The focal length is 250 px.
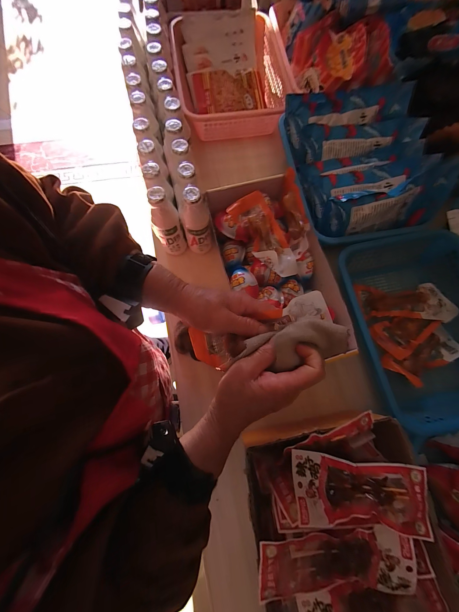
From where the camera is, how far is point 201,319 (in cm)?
30.1

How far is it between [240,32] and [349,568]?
3.592 feet

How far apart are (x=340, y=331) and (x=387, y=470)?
0.744ft

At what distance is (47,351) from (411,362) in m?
0.548

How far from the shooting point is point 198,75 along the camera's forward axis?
658mm

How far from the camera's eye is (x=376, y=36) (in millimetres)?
577

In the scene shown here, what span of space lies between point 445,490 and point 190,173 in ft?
2.152

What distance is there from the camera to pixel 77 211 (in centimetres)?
29.7

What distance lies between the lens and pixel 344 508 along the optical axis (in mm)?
309

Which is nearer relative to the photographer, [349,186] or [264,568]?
[264,568]

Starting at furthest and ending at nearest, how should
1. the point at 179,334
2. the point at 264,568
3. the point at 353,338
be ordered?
1. the point at 179,334
2. the point at 353,338
3. the point at 264,568

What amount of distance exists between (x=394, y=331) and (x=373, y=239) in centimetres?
17.9

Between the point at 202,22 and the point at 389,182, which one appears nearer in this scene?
the point at 389,182

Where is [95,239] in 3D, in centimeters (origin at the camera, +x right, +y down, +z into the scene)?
(-15.3, -7.5, 29.3)

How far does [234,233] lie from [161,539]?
44.8cm

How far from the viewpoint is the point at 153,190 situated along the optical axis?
0.419m

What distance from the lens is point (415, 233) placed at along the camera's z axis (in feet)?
1.554

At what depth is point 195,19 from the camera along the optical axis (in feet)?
2.132

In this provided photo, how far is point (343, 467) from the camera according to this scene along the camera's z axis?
329mm

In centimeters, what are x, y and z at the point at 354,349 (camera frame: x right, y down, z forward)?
(20.4, 7.2, 39.9)

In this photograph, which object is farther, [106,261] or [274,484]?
[274,484]

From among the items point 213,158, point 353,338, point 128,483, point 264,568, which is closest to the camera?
point 128,483

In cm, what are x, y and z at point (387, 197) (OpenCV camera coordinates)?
(28.4, -19.3, 45.7)
